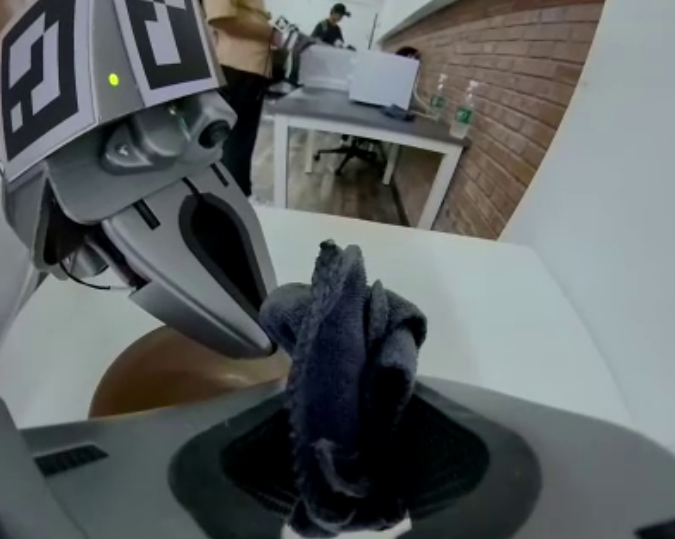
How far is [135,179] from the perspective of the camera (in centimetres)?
9.1

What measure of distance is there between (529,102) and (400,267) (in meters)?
0.709

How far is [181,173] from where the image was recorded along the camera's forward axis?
116 millimetres

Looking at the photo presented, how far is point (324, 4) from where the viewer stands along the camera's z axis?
3.275m

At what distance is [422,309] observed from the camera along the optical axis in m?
0.235

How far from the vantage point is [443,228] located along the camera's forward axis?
3.511 ft

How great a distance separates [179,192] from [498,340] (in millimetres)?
271

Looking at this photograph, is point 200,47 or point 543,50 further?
point 543,50

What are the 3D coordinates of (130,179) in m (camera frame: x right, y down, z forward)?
(-0.086, -0.035, 0.089)

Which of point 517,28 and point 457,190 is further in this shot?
point 457,190

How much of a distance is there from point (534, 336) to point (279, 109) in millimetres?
1014

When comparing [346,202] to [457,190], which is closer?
[457,190]

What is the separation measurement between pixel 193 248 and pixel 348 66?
1633 millimetres

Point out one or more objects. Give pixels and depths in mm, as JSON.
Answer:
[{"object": "cloth", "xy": [346, 372], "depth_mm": 80}]

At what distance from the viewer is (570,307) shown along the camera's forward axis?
257mm

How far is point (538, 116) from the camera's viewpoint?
510 millimetres

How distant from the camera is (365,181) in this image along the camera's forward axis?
221.4cm

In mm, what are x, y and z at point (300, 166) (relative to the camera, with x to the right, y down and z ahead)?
(-352, -953, 2290)
